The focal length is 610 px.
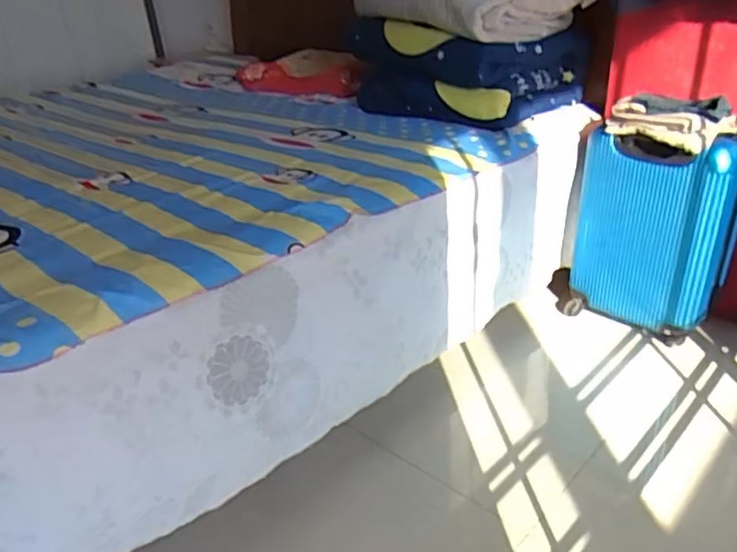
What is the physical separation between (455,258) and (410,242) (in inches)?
7.96

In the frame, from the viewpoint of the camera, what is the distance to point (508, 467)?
117.9cm

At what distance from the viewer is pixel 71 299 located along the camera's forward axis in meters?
0.853

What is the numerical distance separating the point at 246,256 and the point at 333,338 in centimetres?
23.4

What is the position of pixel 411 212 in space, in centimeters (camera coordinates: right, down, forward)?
(8.4, -11.9, 115.2)

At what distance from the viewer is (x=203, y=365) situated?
3.053 feet

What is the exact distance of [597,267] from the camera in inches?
61.20

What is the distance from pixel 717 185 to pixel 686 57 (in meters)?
0.347

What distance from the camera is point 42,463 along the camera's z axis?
785mm

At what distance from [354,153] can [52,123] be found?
108.9cm

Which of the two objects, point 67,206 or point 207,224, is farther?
point 67,206

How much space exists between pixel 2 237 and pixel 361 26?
1.075m

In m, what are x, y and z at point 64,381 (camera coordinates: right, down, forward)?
(-0.368, 0.131, 0.784)

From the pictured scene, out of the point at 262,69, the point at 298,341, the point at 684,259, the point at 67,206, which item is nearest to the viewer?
the point at 298,341

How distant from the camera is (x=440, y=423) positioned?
1433 millimetres

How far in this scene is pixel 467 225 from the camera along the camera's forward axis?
51.76 inches

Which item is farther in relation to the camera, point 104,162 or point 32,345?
point 104,162

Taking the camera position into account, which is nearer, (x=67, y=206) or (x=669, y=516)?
(x=669, y=516)

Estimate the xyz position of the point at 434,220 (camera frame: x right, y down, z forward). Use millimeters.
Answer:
(133, -107, 1191)

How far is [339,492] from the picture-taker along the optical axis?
3.868ft

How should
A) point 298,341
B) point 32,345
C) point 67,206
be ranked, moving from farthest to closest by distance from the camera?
point 67,206 > point 298,341 > point 32,345

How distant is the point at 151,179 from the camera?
134.8 centimetres

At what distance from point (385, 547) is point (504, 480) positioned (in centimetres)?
26.8
